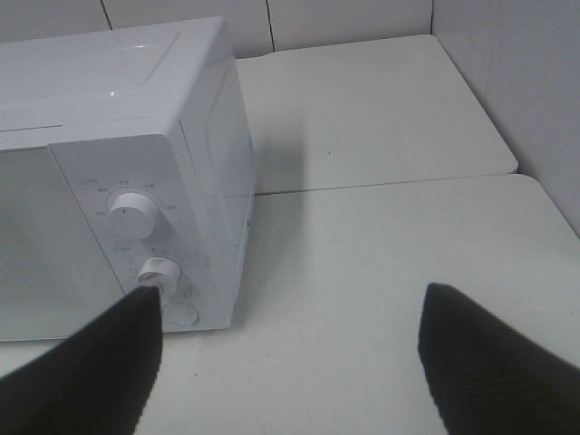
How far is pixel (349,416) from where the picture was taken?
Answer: 16.0 inches.
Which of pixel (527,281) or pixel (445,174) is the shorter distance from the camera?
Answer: Pixel (527,281).
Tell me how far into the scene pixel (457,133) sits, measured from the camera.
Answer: 28.9 inches.
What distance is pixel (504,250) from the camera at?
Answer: 21.1 inches.
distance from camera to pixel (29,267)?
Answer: 16.8 inches.
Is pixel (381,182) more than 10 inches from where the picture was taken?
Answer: Yes.
